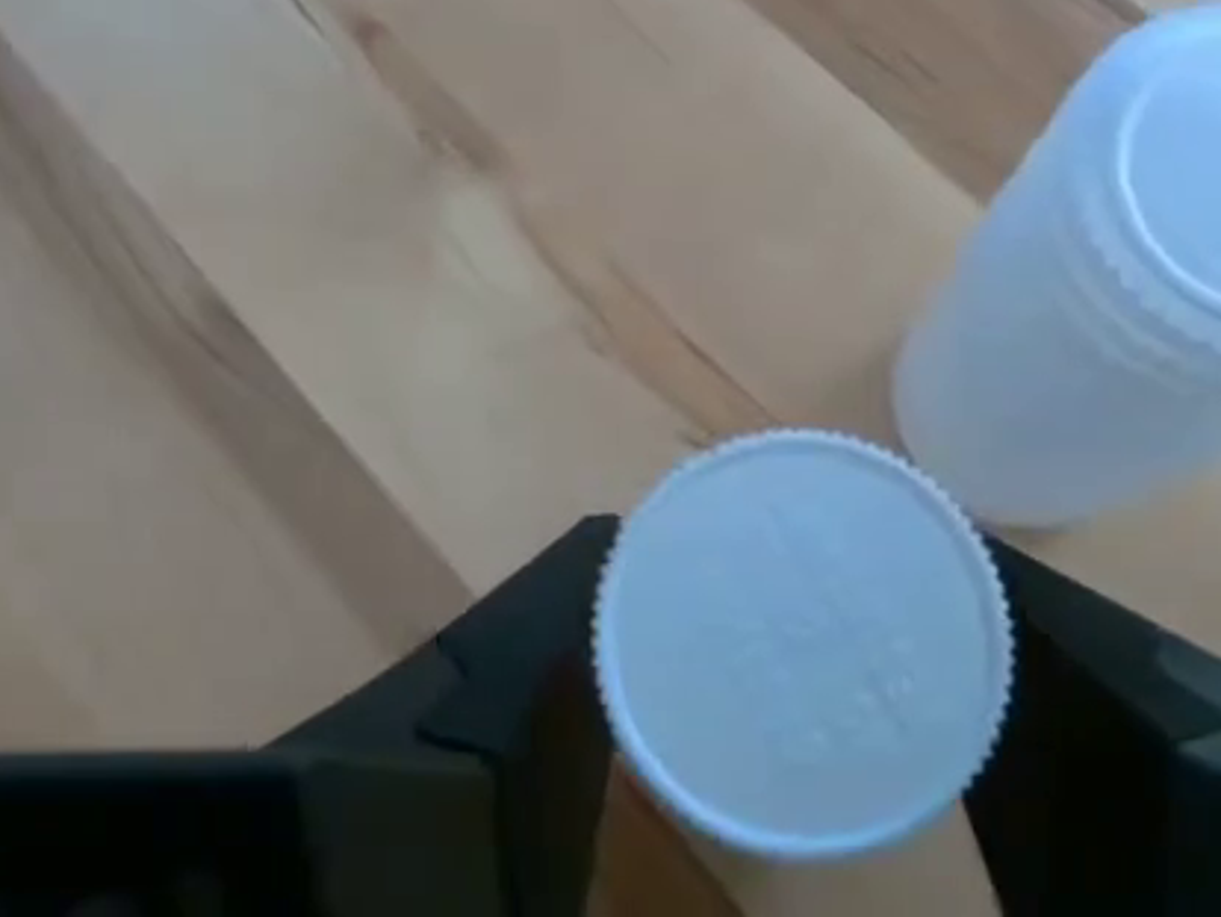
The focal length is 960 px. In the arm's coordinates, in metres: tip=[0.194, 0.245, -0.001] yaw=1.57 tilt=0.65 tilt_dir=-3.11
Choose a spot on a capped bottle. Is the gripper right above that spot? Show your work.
Capped bottle: pixel (803, 629)
Where the gripper would land: (786, 548)
Error right in the image ~ -0.002 m
Error up in the image ~ -0.011 m
Image right, in the arm's axes = (cos(yaw), sin(yaw)) = (cos(1.57), sin(1.57)) = (0.001, 1.000)
Image up, in the arm's axes = (-sin(yaw), cos(yaw)) = (-1.000, 0.001)
Move = error right * image right + error up * image up = -0.002 * (0.001, 1.000) + (-0.011) * (-1.000, 0.001) = (0.011, -0.002) m
Goal = tip + move = (0.194, 0.245) + (0.011, -0.002) = (0.205, 0.243) m
Distance to move = sqrt(0.011**2 + (-0.002)**2) = 0.011 m
Lined up (within 0.02 m)? 0.011 < 0.02, so yes
